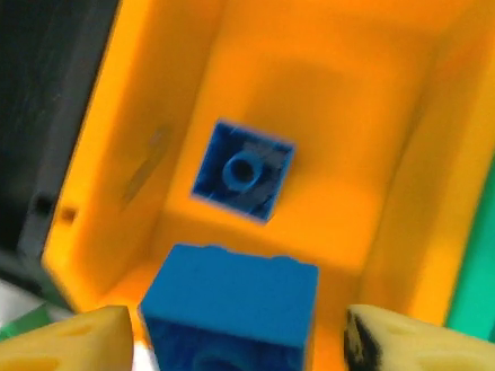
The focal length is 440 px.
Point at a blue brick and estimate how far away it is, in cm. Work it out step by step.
Position in the image: (227, 298)
Edge pixels: (147, 331), (307, 351)
Span in the image = √((307 - 147)² + (351 - 331)²) = 161 px
True span ≈ 3.1 cm
Depth = focal length · true span / span in the image = 440 · 3.1 / 161 = 8.5 cm
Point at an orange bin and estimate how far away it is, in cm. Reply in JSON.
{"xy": [326, 36], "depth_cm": 20.3}
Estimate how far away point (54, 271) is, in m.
0.15
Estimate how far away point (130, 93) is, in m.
0.15
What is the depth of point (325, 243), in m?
0.20
